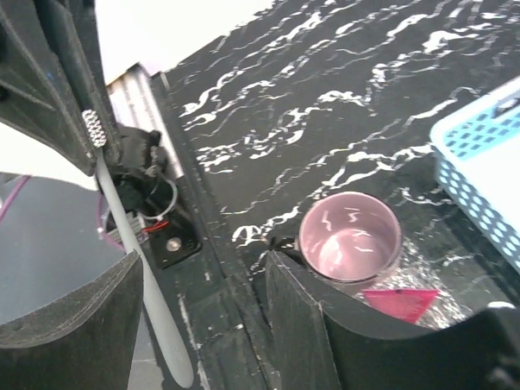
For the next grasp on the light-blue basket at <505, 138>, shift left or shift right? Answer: right
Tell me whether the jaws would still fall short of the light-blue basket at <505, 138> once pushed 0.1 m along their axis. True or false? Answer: true
